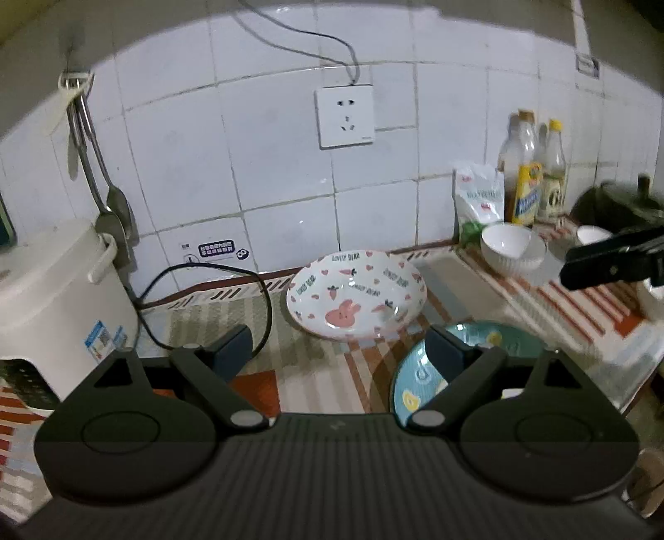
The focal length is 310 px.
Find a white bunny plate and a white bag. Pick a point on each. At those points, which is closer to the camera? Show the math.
White bunny plate: pixel (357, 293), depth ≈ 47.2 cm
White bag: pixel (477, 199), depth ≈ 54.0 cm
Depths: 47.2 < 54.0
Answer: white bunny plate
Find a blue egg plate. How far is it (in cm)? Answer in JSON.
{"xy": [512, 338], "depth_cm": 31.3}
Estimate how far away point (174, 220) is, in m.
0.454
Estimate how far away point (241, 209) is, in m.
0.475
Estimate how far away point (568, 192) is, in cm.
63.1
